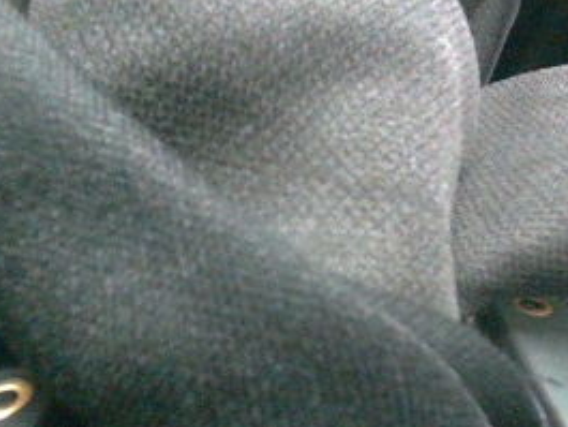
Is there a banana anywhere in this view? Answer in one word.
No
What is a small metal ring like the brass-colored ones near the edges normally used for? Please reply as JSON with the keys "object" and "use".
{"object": "small metal ring", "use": "lining or reinforcing a hole, often so a screw or cord can pass through"}
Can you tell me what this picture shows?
It's a blurry close-up of grey woven material with soft folds or curves, with small brass-colored rings near the lower left and right edges.
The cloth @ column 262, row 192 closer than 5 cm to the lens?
No
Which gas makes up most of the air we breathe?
Nitrogen
